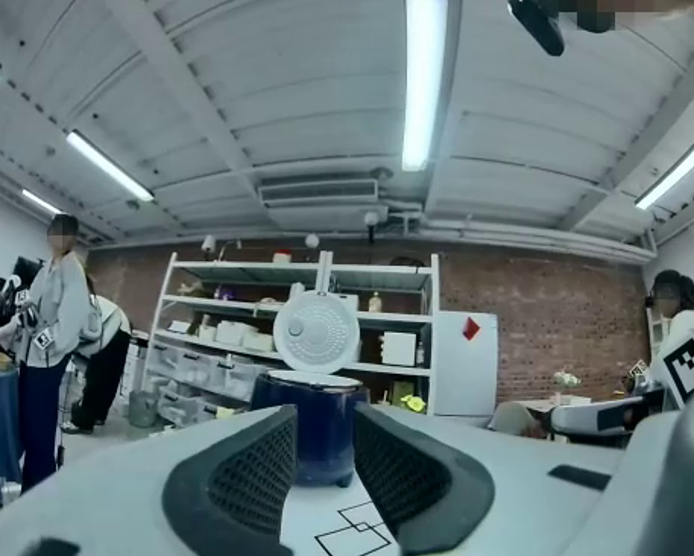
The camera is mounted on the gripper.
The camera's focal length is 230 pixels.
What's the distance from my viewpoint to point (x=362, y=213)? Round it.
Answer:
2.4 metres
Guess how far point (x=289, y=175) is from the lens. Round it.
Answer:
2.3 metres
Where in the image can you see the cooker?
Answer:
(x=324, y=435)
